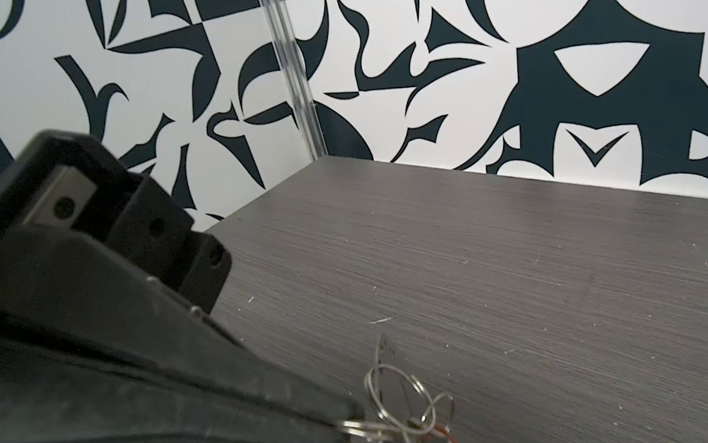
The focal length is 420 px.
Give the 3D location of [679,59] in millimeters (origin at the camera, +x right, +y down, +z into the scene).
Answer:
(379, -176, 431)

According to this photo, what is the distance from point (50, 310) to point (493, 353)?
0.339 metres

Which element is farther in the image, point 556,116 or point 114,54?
point 114,54

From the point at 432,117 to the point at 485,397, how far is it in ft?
1.585

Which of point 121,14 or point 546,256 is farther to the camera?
point 121,14

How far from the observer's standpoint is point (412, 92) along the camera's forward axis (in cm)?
71.5

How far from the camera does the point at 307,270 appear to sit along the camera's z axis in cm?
58.1

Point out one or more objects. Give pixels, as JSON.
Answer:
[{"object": "small split ring", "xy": [364, 428]}]

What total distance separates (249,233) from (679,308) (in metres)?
0.613

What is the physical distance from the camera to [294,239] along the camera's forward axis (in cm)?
67.2

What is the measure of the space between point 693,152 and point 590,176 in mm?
130

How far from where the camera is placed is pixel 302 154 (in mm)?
947

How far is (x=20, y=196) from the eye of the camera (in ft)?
0.410

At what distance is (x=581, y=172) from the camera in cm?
56.5

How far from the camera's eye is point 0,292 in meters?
0.104

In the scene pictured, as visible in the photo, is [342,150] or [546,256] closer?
[546,256]

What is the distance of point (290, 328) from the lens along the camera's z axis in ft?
1.599

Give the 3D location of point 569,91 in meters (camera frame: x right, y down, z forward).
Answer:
(0.293, -0.166, 0.528)
